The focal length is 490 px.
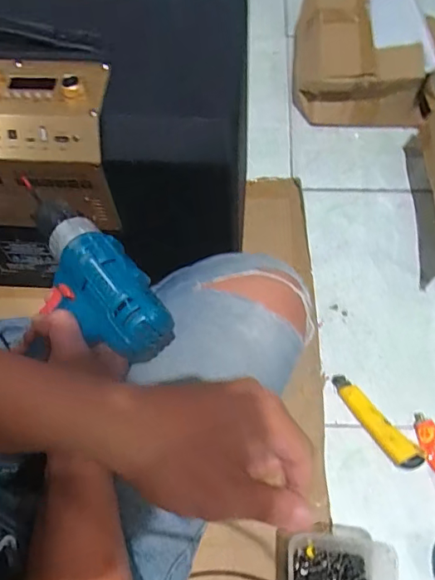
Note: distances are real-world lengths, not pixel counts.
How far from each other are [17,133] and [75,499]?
1.206ft

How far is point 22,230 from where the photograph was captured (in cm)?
62.9

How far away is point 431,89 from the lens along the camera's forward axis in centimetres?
86.2

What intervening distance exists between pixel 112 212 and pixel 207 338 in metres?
0.207

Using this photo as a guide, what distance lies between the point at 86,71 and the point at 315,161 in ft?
1.632

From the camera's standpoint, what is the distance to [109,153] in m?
0.508

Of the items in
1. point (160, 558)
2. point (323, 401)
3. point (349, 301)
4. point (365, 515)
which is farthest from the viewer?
point (349, 301)

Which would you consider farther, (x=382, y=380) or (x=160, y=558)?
(x=382, y=380)

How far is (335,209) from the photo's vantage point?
0.832 meters

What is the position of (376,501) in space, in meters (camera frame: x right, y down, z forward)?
(0.205, 0.273, 0.611)

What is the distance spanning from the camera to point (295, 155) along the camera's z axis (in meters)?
0.916

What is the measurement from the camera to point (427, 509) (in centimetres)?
60.3

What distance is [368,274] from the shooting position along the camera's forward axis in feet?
2.529

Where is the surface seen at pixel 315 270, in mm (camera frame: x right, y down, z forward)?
(154, -29, 771)

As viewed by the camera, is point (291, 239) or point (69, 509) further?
point (291, 239)

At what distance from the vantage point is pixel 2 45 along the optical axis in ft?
1.799

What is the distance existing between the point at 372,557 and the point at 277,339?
11.64 inches

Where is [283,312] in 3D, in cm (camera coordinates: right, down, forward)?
(7.1, 2.5, 52.5)

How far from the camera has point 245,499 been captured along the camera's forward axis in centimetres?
25.3

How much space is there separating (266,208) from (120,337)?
1.657 feet

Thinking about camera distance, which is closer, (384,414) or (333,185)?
(384,414)

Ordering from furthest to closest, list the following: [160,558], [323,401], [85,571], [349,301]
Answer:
[349,301], [323,401], [160,558], [85,571]

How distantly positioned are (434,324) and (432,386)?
0.099 metres
